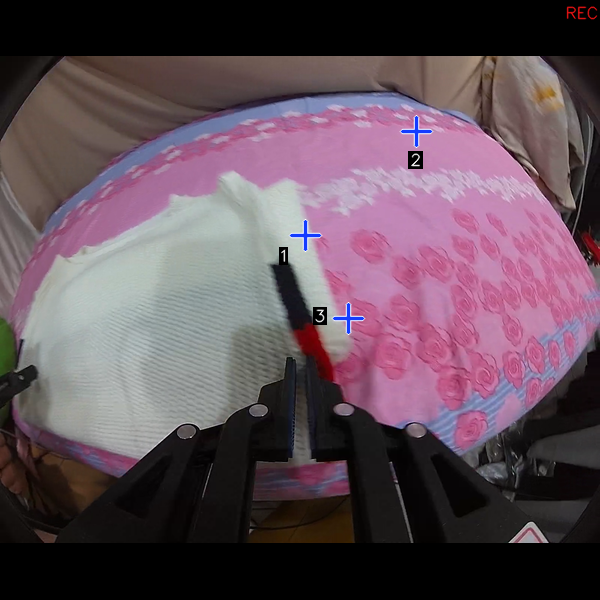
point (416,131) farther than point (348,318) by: 0.14 m
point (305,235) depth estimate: 0.17 m
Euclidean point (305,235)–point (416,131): 0.37 m
